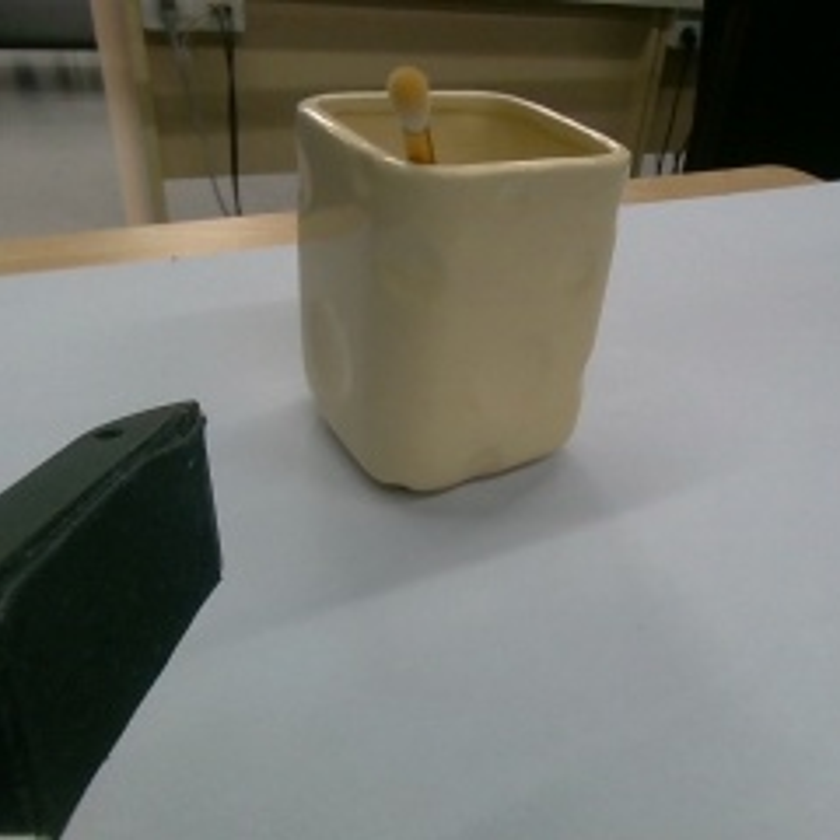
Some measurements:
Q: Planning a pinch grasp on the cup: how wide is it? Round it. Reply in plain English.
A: The cup has a width of 10 cm.
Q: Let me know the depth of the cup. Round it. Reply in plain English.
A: From where the picture was taken, the cup is about 20 cm away.
